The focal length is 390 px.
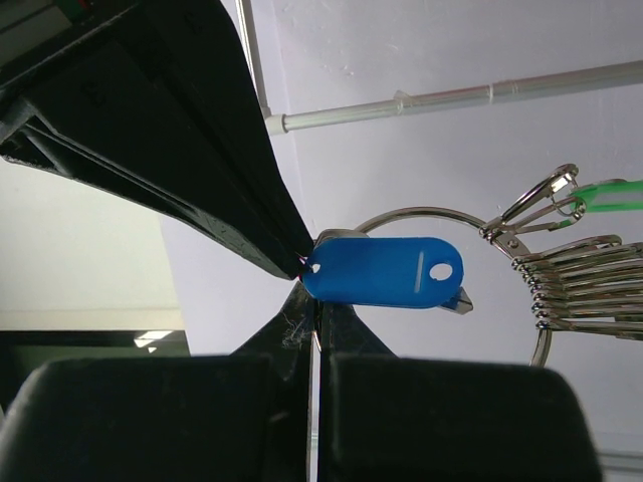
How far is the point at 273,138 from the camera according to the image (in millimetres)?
750

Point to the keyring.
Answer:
(423, 212)

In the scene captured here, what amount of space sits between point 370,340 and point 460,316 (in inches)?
27.59

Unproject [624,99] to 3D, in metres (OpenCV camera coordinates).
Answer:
(0.447, -0.211, 0.574)

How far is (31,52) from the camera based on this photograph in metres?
0.07

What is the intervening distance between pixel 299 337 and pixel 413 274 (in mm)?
38

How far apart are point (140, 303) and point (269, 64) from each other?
73.0 cm

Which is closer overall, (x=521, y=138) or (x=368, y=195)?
(x=521, y=138)

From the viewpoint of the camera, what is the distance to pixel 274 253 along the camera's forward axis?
115 millimetres

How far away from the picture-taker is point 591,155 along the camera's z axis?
0.60 meters

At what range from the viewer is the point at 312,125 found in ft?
1.65

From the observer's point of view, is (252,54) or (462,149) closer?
(252,54)

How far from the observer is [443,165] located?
67.2 cm

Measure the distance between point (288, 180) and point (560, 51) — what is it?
0.49 m

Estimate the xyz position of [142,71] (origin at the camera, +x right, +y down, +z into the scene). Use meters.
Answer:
(-0.039, -0.037, 0.085)

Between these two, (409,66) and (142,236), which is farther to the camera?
(142,236)

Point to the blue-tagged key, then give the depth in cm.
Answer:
(385, 271), 11.1 cm

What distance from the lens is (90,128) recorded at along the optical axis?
0.260 feet

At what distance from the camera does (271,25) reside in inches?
27.06
